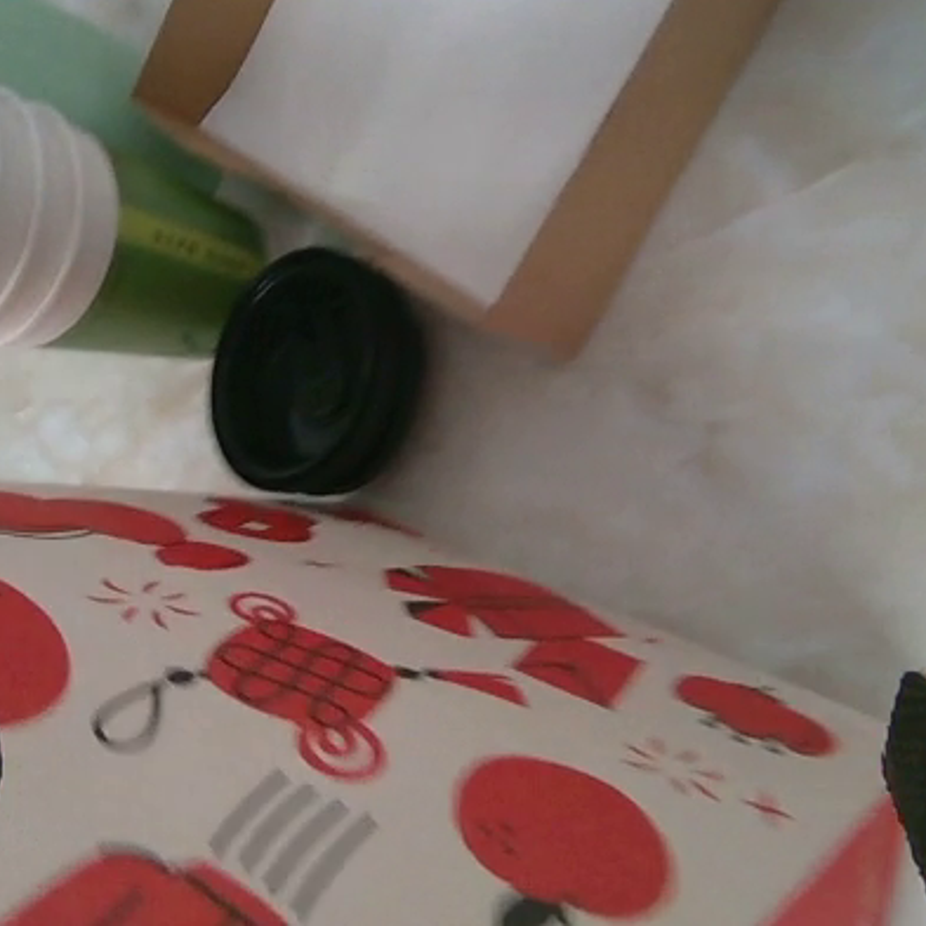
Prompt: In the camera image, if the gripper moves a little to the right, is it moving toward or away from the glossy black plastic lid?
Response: away from

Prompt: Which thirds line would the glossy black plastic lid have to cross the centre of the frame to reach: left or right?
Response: right

